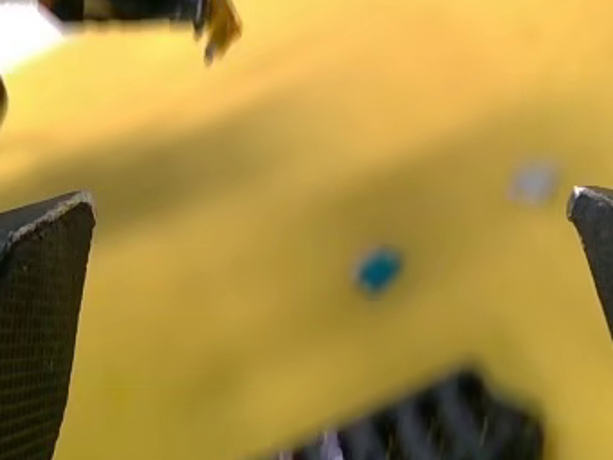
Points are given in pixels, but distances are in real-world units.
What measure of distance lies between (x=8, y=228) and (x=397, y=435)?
0.171 m

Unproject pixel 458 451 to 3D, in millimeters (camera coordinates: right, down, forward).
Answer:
(44, 64, 218)

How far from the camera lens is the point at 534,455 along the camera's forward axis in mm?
223

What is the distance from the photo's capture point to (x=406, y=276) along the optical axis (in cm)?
29.4

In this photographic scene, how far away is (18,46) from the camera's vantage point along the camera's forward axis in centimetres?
49.8

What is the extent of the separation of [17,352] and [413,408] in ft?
0.565

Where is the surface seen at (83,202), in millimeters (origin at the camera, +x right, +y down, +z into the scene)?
(-32, -4, 100)

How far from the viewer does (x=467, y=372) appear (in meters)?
0.232

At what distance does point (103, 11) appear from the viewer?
0.883 feet

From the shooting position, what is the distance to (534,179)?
12.09 inches

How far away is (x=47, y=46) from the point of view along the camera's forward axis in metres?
0.486

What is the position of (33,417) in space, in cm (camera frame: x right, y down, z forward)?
(-3.0, 2.0, 7.8)

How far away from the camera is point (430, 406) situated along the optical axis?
23.0 centimetres

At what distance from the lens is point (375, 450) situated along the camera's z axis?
0.224 m
